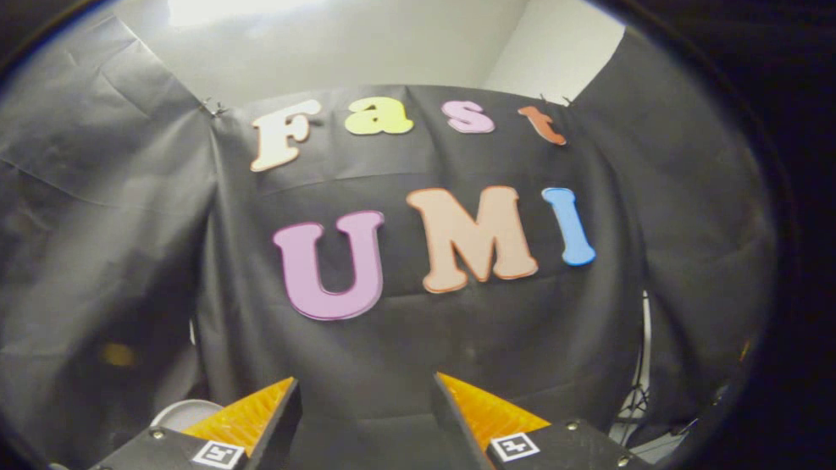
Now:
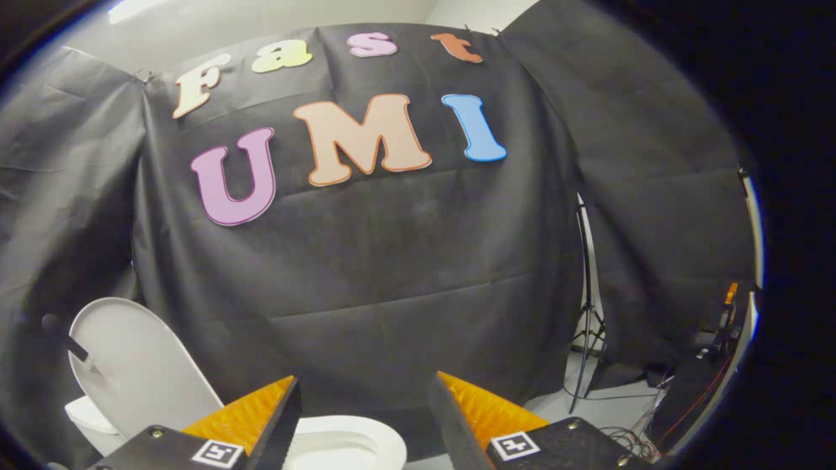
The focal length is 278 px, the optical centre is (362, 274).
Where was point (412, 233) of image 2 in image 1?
[516, 341]
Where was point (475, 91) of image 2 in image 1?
[567, 182]
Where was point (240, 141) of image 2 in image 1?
[341, 222]
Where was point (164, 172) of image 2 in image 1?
[236, 236]
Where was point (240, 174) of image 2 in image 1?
[338, 261]
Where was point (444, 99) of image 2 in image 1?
[544, 193]
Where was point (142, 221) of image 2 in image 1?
[211, 296]
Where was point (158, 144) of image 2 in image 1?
[229, 198]
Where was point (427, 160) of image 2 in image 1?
[533, 267]
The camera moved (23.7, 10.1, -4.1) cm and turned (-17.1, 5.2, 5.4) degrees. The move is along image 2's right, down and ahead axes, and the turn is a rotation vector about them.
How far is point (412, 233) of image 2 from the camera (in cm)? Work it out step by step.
Match in image 1: (516, 341)
Lens distortion: too large to triangulate
Depth ≈ 79.2 cm
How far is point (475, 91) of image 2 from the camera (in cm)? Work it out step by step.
Match in image 1: (567, 182)
Lens distortion: too large to triangulate
Depth ≈ 73.8 cm
